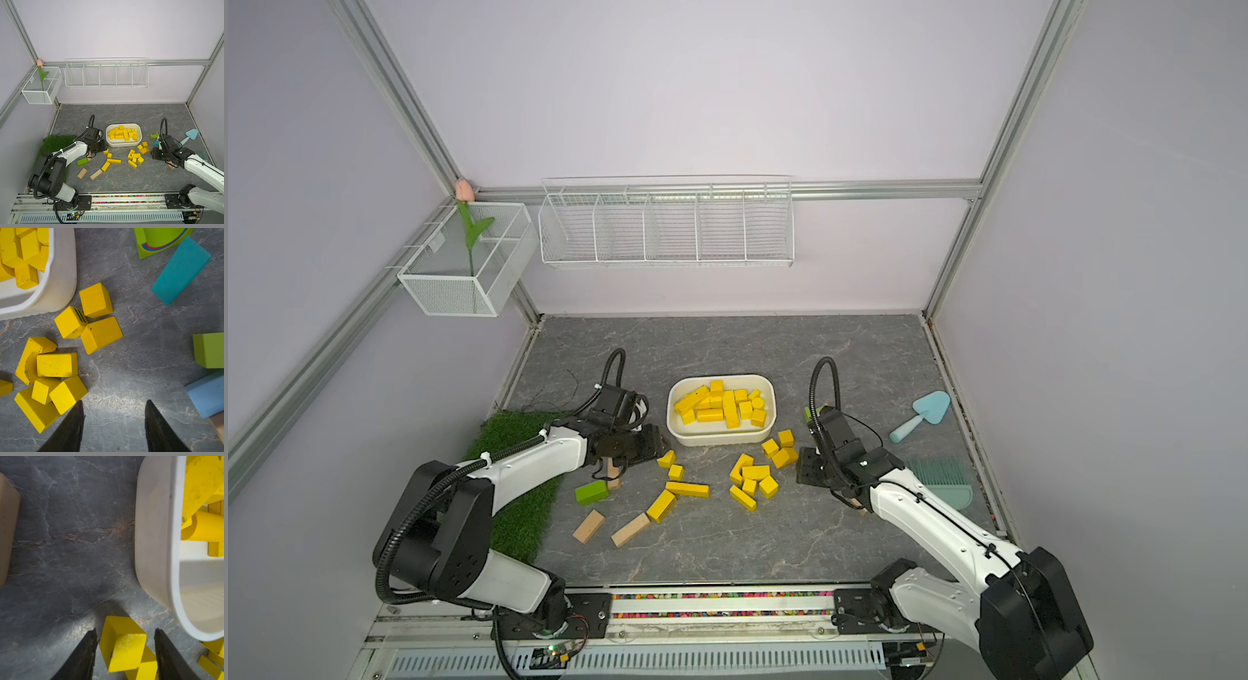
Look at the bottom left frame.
Lining up the fingers on the yellow arch-like block at (124,647) means moving them 0.1 centimeters to the right and 1.4 centimeters down.
